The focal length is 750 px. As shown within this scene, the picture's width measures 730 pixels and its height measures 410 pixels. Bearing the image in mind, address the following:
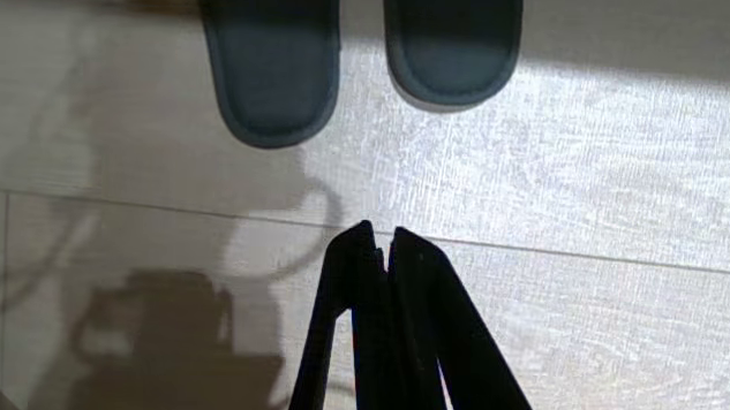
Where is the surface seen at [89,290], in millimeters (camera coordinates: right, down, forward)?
(-189, 59, 497)

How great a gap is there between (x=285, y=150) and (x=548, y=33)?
0.18 meters

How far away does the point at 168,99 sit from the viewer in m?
0.49

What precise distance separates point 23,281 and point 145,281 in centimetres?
8.4

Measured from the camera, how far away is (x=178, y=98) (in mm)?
486

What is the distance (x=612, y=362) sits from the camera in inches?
20.39

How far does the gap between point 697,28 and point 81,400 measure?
1.578 ft

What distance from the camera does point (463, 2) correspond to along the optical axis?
0.46 metres

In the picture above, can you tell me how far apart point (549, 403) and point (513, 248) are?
115mm

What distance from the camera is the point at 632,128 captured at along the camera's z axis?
0.50 metres

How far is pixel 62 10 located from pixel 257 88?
0.14 meters

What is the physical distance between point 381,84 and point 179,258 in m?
0.18

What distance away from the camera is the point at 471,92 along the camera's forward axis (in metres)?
0.47

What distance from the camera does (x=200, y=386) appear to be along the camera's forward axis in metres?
0.51

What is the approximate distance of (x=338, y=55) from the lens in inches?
18.83

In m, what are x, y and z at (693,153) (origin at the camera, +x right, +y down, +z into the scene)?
(0.215, -0.033, 0.504)

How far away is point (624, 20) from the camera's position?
49.3 cm

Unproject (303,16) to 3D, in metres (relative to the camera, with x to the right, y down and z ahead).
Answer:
(-0.039, -0.115, 0.468)
